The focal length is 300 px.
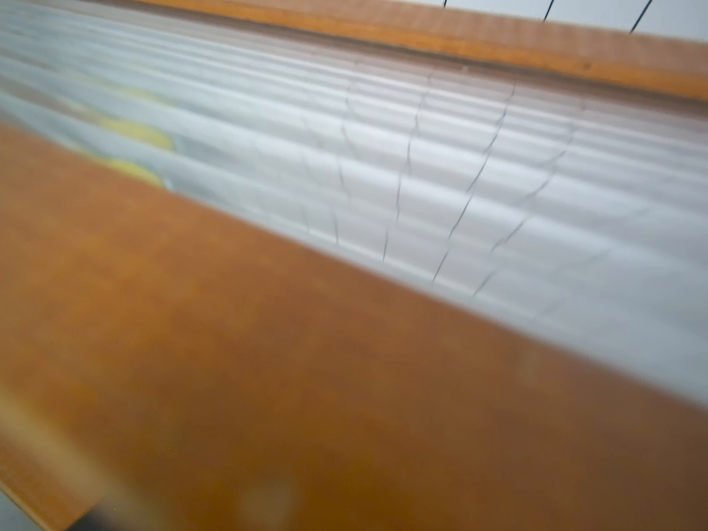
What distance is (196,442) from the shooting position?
85 mm

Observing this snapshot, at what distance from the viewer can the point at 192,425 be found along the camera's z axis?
13.8 centimetres

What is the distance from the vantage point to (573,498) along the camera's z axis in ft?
0.352

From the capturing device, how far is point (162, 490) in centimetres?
6.8

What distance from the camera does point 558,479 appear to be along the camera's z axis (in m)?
0.110
